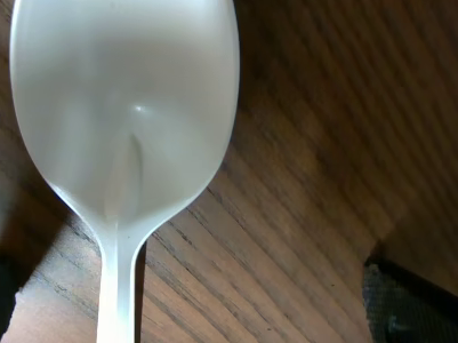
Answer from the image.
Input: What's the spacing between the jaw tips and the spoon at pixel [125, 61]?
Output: The gap is 5.8 centimetres.
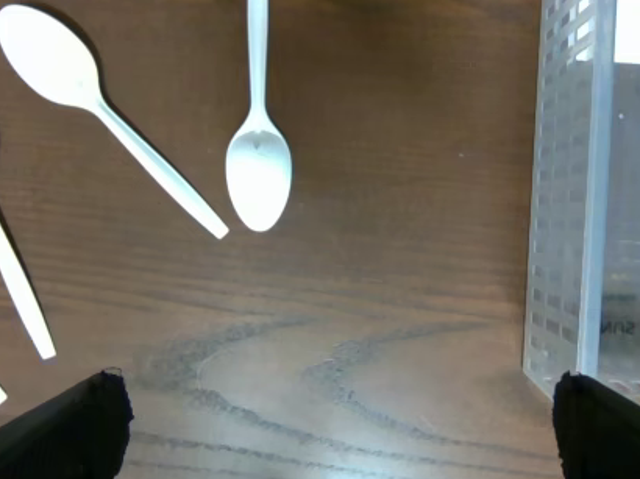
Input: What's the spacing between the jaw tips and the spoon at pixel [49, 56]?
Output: The gap is 27.7 centimetres.
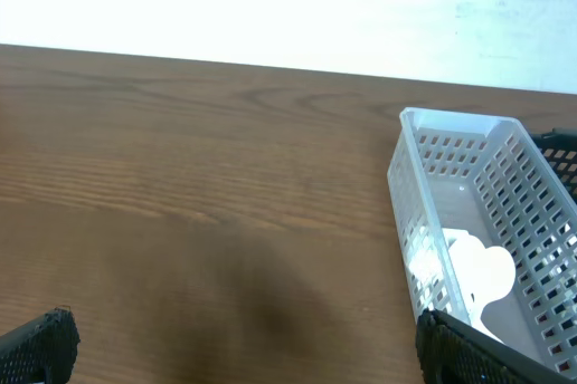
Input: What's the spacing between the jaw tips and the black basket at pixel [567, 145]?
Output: The gap is 44.7 centimetres.
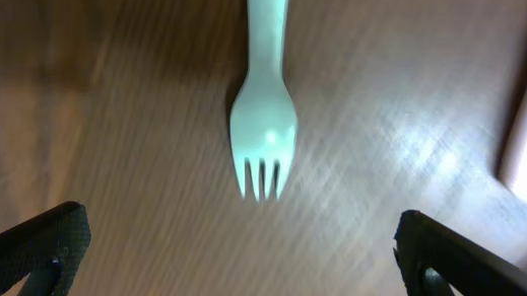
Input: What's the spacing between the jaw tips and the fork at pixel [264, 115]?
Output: The gap is 4.8 centimetres.
